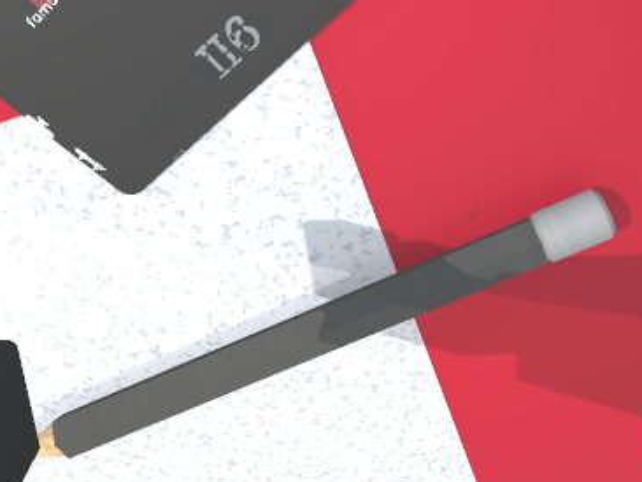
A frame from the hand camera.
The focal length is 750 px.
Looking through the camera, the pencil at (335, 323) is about 158 millimetres away.
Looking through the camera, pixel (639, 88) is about 143 millimetres away.
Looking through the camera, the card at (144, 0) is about 126 millimetres away.
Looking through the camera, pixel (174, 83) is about 135 millimetres away.
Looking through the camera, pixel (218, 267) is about 159 millimetres away.
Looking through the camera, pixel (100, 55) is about 131 millimetres away.
